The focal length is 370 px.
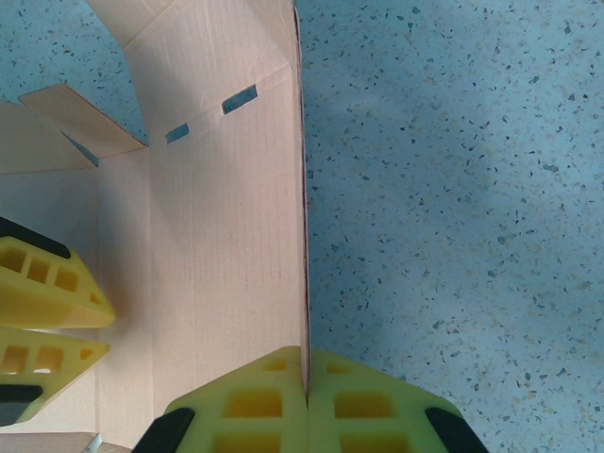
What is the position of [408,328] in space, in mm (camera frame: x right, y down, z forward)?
(52, 49, 181)

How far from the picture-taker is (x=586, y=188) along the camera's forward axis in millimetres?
181

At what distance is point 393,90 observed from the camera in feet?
0.64

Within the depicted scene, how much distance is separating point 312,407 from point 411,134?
0.16 meters

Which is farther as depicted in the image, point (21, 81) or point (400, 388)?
point (21, 81)

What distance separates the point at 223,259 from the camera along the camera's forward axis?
0.16 m

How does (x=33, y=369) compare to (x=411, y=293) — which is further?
(x=411, y=293)

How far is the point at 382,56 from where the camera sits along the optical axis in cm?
19.7

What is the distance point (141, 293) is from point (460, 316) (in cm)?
16.1

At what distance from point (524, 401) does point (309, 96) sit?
0.18 metres

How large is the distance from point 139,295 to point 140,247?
0.03m

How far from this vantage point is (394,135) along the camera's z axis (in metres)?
0.19

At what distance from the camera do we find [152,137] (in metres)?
0.19

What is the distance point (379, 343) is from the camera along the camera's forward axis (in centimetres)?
18.2

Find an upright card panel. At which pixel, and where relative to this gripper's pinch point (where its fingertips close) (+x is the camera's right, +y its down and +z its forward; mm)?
(227, 237), offset (-34, -32, 65)

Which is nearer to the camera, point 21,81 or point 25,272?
point 25,272

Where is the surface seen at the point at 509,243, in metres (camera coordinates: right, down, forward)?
(0.102, 0.006, 0.182)

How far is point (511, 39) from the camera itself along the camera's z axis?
0.19 metres
